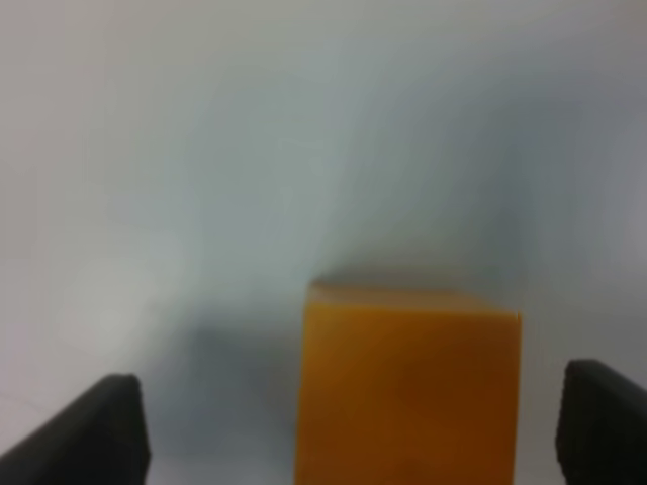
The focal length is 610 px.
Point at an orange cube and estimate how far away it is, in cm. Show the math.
Pixel: (409, 388)
Endpoints: (300, 383), (517, 395)
Apparent size = sqrt((517 - 300)^2 + (395 - 383)^2) = 217 px
True size: about 3.8 cm
Depth = focal length * true size / apparent size = 610 * 3.8 / 217 = 10.7 cm
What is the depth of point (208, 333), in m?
0.147
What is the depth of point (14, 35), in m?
0.145
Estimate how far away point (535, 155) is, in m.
0.147
